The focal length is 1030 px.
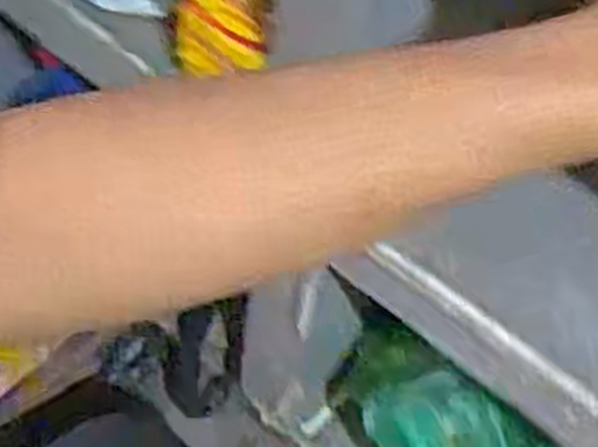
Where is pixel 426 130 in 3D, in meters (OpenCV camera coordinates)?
(0.042, -0.031, 0.345)

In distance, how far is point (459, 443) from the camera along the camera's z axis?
0.796 m

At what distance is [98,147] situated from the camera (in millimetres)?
340

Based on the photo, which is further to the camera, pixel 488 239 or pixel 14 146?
pixel 488 239

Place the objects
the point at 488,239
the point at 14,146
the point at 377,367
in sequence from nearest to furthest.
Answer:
the point at 14,146 < the point at 488,239 < the point at 377,367

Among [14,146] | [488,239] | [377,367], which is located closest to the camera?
[14,146]

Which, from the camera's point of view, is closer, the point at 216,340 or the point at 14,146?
the point at 14,146

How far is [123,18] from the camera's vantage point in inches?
31.36

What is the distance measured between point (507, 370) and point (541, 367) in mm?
25

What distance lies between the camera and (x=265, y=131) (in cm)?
34.4

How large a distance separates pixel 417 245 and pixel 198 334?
32.1 centimetres

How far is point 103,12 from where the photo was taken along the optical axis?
794 mm

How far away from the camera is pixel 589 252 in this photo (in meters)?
0.688

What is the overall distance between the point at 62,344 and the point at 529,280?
1.512 feet

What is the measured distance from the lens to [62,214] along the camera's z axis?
0.337 metres

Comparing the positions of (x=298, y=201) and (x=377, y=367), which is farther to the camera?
(x=377, y=367)

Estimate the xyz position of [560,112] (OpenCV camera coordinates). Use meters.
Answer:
(0.086, -0.037, 0.341)

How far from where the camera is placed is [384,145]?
0.346 meters

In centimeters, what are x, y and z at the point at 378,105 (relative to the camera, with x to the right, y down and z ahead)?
(2.7, -4.0, 34.6)

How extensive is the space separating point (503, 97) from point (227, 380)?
0.655m

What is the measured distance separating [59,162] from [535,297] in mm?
428

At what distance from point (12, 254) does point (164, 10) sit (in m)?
0.476

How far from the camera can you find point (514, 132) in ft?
1.125
